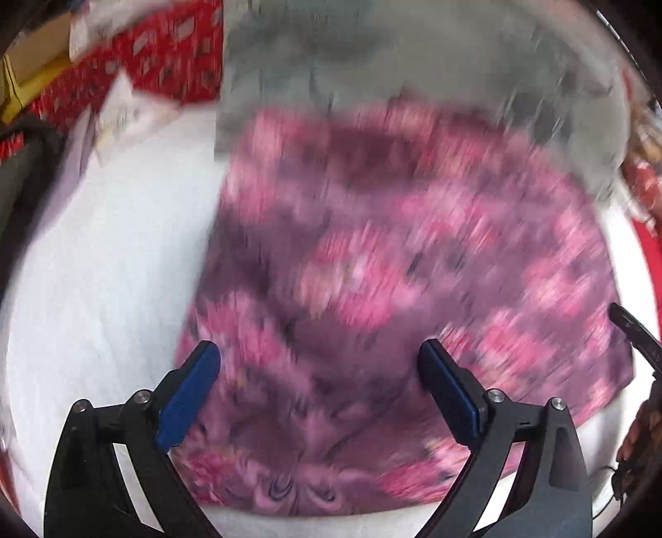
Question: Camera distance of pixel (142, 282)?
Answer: About 166 mm

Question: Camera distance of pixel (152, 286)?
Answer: About 165 mm

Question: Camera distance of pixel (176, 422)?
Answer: About 62 mm

